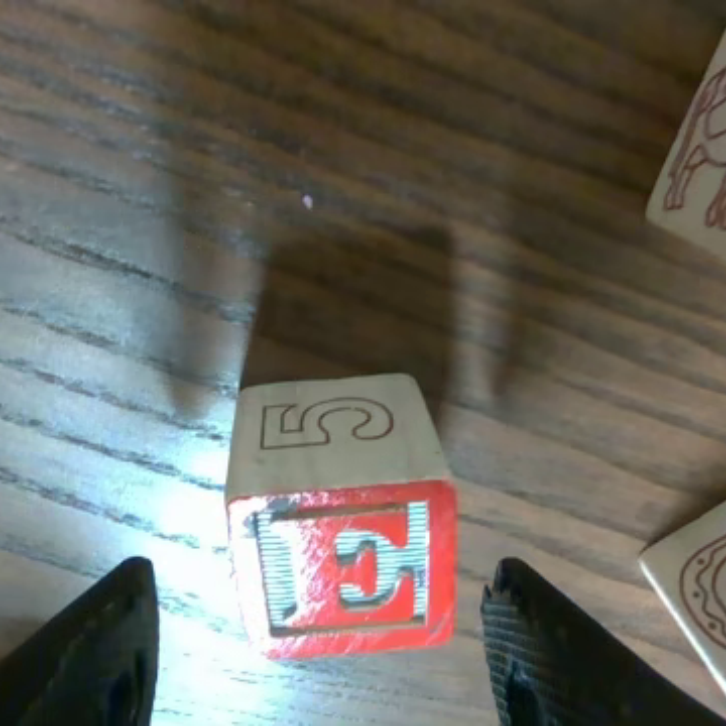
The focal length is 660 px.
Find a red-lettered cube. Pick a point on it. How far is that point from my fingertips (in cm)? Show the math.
Where the fingertips would meet: at (311, 595), depth ≈ 9.5 cm
Red-lettered cube: at (341, 495), depth ≈ 8.4 cm
Ahead = object depth - fingertip depth = 8.4 - 9.5 = -1.1 cm
Right of the fingertips ≈ 0.4 cm
Down from the fingertips ≈ -1.7 cm
Distance = √(ahead² + right² + down²) = √((-1.1)² + 0.4² + (-1.7)²) = 2.1 cm
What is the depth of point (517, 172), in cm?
9.7
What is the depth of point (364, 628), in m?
0.09
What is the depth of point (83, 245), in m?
0.10
